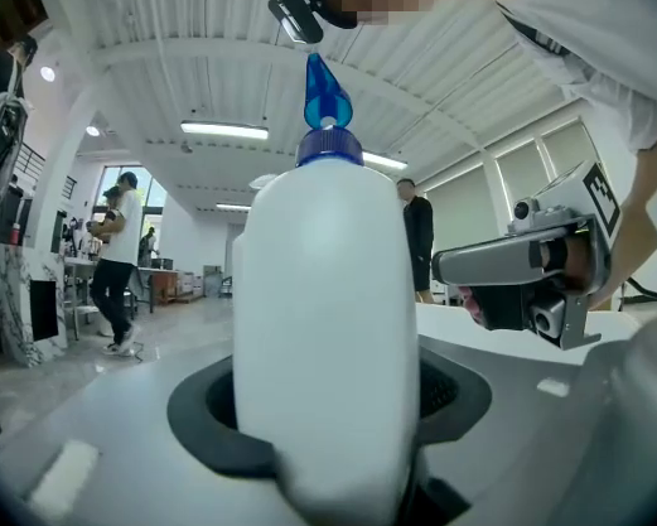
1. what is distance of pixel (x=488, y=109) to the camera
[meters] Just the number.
1.68
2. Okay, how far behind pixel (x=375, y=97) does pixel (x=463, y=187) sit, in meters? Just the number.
1.38
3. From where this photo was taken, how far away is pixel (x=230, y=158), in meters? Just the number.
2.96
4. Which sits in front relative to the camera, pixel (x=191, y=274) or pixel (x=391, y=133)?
pixel (x=391, y=133)
